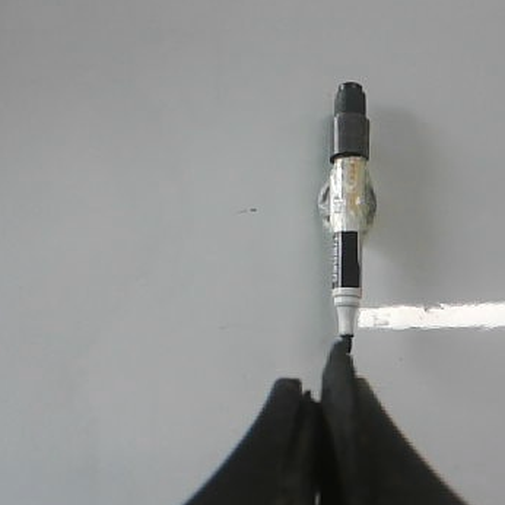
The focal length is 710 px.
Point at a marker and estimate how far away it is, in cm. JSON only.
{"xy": [346, 199], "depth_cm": 34.7}
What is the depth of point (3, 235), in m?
0.372
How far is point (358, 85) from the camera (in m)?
0.366
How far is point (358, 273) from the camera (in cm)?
34.8
